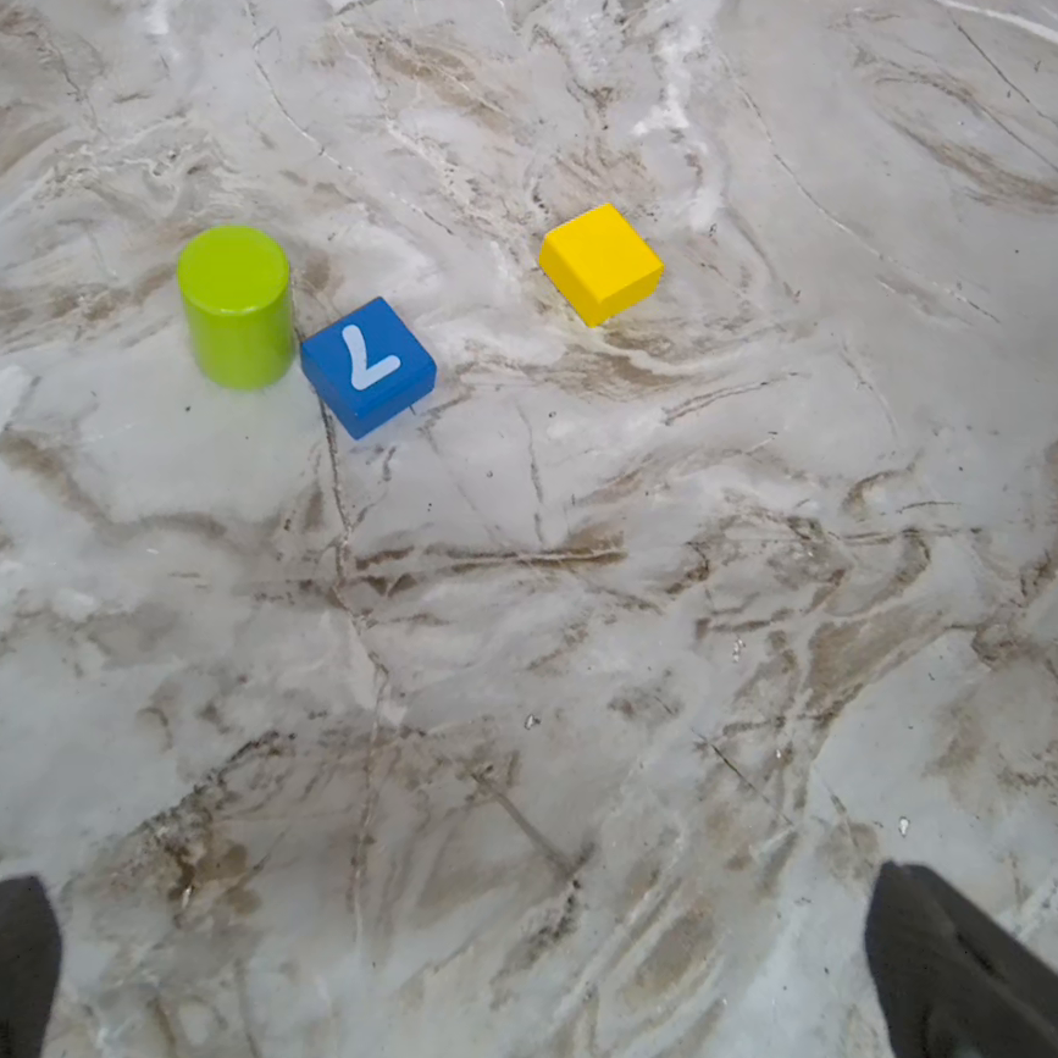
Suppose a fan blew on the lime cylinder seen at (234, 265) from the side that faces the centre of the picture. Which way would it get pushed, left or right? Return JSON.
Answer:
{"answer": "left"}
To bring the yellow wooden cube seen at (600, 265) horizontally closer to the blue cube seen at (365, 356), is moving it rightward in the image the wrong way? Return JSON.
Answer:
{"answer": "yes"}
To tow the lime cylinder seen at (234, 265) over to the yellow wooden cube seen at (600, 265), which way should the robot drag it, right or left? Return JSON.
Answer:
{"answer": "right"}
